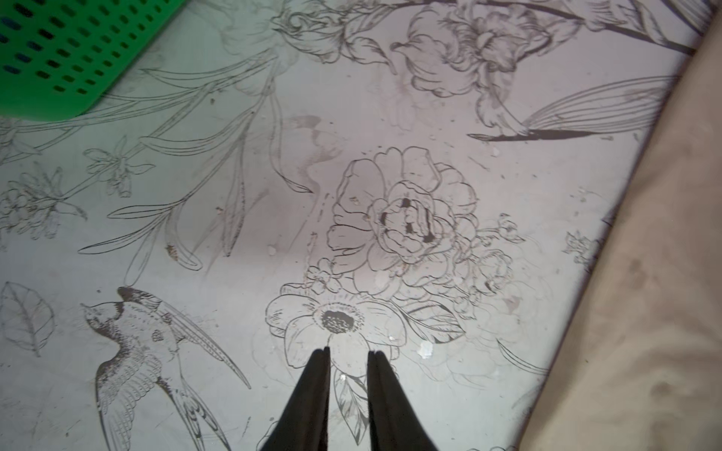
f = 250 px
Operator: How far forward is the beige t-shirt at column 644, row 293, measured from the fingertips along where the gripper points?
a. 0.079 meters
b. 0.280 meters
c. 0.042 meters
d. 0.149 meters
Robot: a.
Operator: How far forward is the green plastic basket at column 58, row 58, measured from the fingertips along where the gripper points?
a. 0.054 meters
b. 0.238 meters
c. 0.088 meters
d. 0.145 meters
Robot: c.
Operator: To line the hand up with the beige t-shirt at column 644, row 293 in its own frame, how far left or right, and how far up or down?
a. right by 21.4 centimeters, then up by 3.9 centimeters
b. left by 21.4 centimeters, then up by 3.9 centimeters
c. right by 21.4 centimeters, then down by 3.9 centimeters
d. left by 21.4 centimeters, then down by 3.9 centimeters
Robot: c.
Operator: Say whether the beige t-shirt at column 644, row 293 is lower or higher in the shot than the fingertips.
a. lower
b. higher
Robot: b.
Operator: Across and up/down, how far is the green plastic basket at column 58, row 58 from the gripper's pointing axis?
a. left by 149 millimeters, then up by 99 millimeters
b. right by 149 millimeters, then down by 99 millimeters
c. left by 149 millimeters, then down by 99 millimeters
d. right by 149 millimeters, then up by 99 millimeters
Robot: a.
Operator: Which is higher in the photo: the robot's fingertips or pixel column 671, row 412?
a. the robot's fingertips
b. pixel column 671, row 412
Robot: a.
